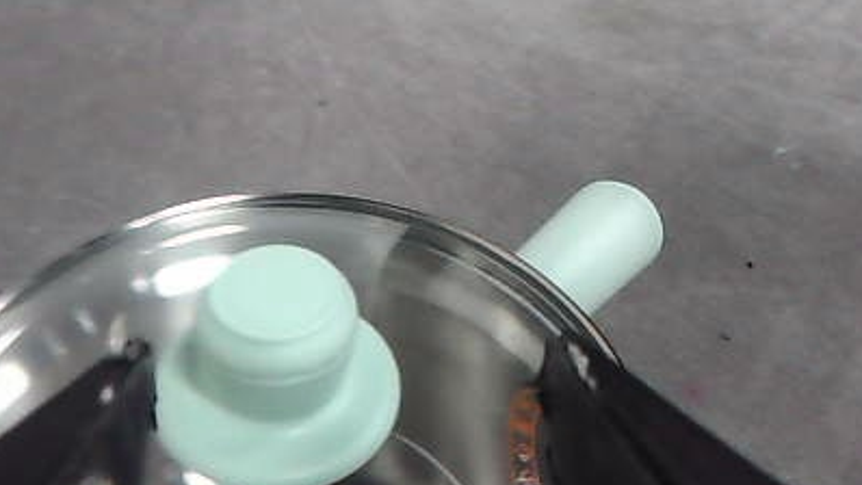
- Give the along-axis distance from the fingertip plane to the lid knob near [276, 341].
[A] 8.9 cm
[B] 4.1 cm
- B
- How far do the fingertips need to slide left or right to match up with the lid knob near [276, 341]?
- Left 1.4 cm
